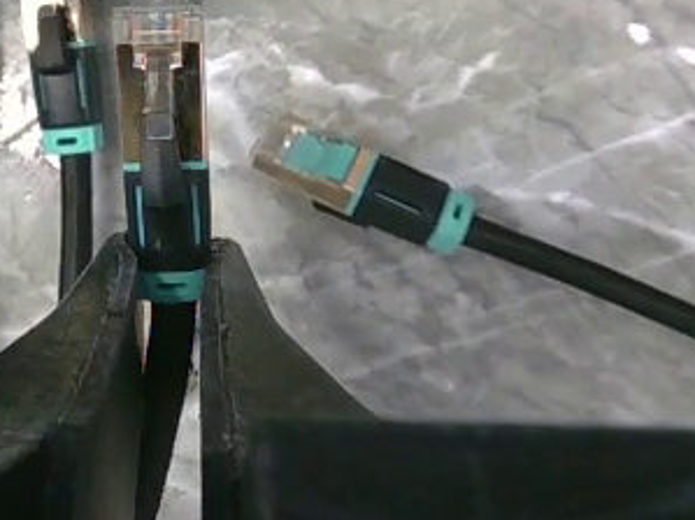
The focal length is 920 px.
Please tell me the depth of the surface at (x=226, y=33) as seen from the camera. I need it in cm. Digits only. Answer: 18.4
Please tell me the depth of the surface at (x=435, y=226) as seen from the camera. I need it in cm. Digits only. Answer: 17.9
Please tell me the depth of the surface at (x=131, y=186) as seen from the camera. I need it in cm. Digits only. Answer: 12.5
